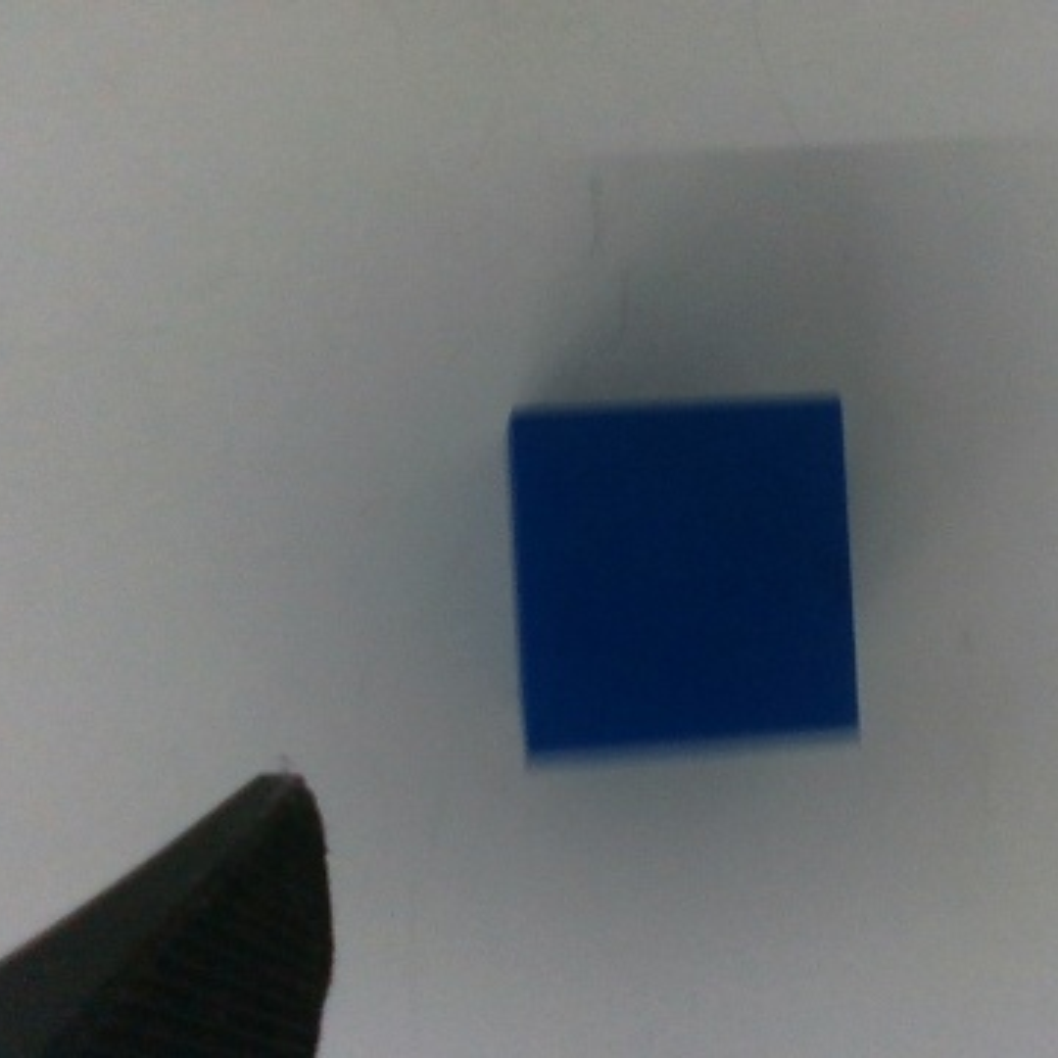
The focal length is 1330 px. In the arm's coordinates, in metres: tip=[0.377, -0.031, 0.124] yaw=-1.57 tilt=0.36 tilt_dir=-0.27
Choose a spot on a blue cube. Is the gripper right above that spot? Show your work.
Blue cube: at (683, 577)
Going straight down, the gripper lands at: (639, 718)
Offset right in the image ~ 0.007 m
Offset up in the image ~ 0.023 m
Image right, in the arm's axes = (cos(yaw), sin(yaw)) = (cos(-1.57), sin(-1.57)) = (0.001, -1.000)
Image up, in the arm's axes = (-sin(yaw), cos(yaw)) = (1.000, 0.001)
Move = offset right * image right + offset up * image up = 0.007 * (0.001, -1.000) + 0.023 * (1.000, 0.001) = (0.023, -0.007) m
Target = tip + move = (0.377, -0.031) + (0.023, -0.007) = (0.400, -0.038) m
Length of the move = sqrt(0.023**2 + (-0.007)**2) = 0.024 m
Lined up (within 0.02 m)? 0.024 >= 0.02, so no
